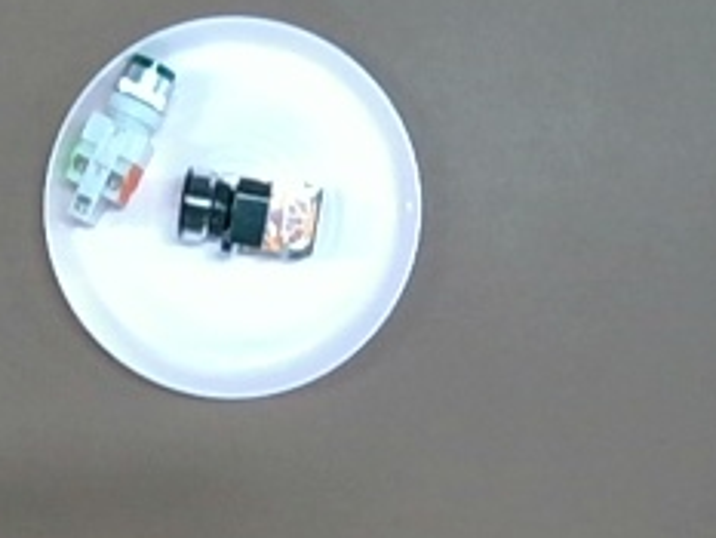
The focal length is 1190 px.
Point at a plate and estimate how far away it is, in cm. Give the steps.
Pixel: (275, 106)
Opposite edges: (232, 16), (232, 398)
Size in pixels = 398 - 16 = 382 px
Physical size ≈ 18.6 cm
Distance = focal length * physical size / size in pixels = 1190 * 18.6 / 382 = 57.9 cm
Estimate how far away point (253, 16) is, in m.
0.58
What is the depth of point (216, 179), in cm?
57.8
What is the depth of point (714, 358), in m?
0.60
